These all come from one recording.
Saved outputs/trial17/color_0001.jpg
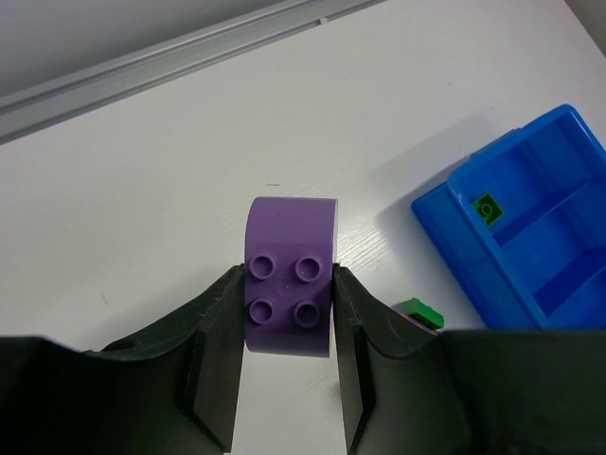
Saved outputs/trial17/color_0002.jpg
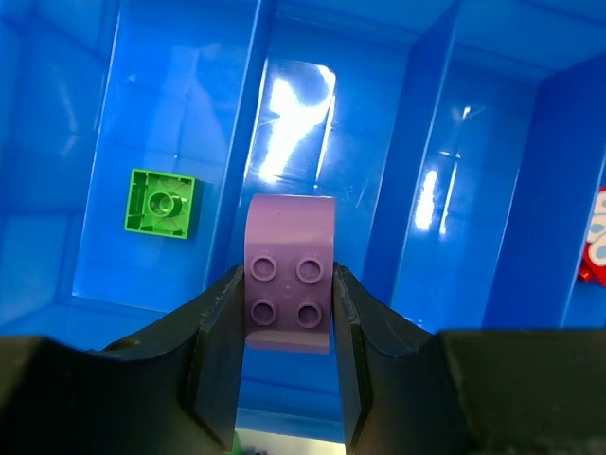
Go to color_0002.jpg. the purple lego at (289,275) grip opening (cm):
3.2
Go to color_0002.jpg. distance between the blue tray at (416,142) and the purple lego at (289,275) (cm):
8.7
